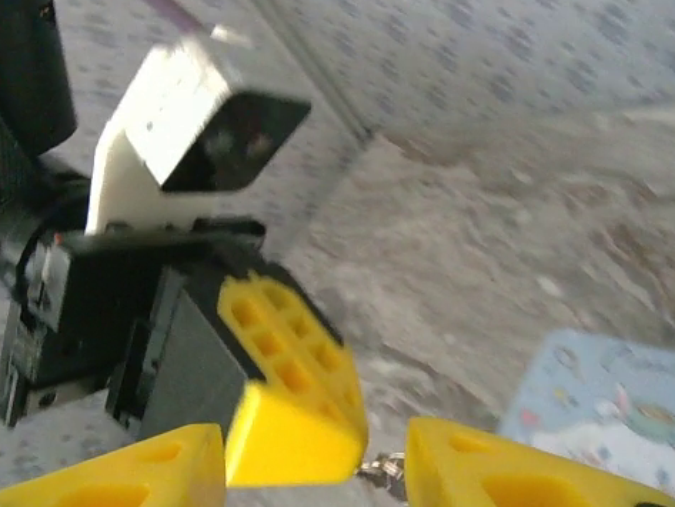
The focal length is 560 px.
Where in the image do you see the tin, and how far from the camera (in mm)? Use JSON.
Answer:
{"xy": [651, 394], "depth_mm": 376}

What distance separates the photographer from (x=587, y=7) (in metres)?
0.574

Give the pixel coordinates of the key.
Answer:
[383,473]

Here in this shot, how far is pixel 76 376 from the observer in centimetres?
16.1

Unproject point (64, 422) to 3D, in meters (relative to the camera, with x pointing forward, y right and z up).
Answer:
(0.749, -0.373, -0.231)

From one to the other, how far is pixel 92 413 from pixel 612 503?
2.695ft

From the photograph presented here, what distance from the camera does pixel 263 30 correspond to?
2.926 ft

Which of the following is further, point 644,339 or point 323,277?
point 323,277

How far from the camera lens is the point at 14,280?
6.25 inches

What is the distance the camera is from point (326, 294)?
775 millimetres

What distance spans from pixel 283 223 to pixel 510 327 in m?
0.486

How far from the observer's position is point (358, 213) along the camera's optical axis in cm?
85.5

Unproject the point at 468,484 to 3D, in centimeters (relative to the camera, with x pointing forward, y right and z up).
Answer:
(7.1, 1.6, -2.9)

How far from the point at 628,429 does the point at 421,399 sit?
23.0cm

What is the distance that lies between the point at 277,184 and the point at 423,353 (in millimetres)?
440

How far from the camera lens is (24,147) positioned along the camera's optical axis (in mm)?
170

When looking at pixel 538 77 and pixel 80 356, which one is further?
pixel 538 77

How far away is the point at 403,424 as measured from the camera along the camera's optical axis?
567mm

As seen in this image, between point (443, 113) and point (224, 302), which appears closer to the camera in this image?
point (224, 302)
